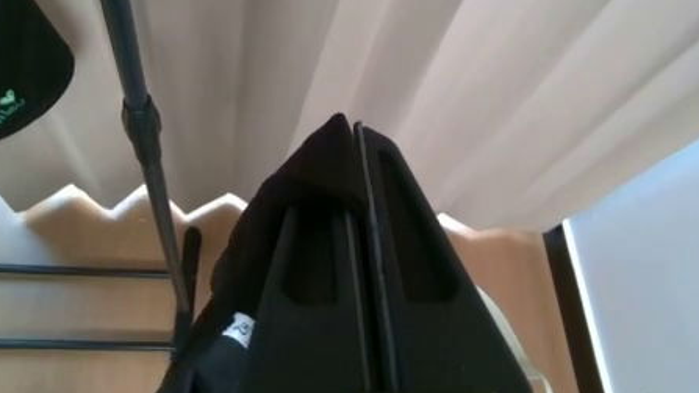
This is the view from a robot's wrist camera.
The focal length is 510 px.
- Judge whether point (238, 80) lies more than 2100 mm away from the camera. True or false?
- False.
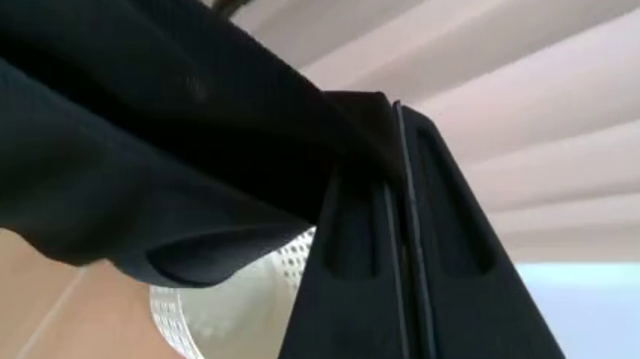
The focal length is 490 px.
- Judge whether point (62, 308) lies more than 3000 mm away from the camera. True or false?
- False.
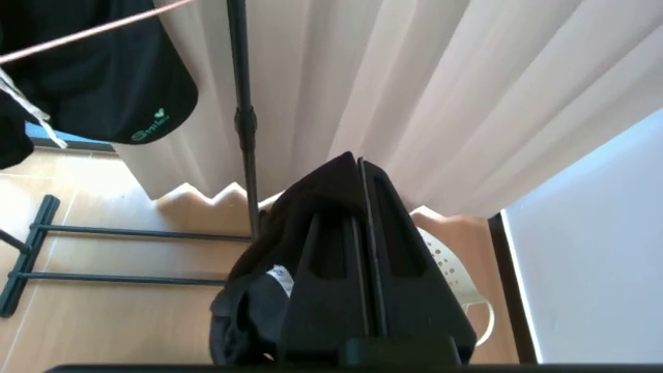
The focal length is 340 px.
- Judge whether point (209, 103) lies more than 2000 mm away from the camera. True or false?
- False.
